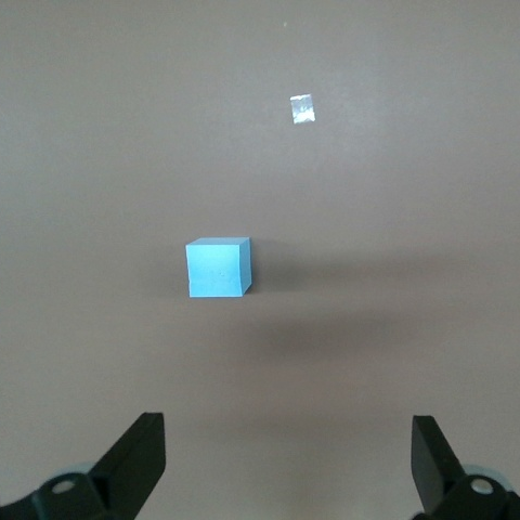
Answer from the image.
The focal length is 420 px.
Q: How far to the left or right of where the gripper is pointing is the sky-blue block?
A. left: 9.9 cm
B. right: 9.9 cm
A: A
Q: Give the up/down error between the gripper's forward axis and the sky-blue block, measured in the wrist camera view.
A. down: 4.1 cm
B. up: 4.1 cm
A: B
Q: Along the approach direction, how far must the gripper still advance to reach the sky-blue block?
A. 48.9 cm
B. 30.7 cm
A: B
